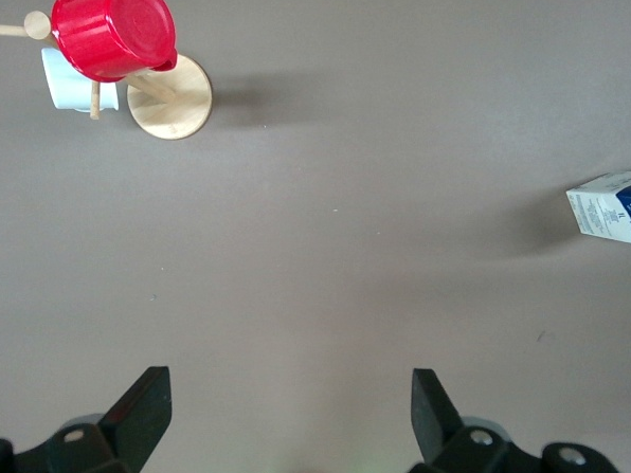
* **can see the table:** 1
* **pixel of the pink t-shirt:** not in view
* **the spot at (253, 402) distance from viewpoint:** 0.68 meters
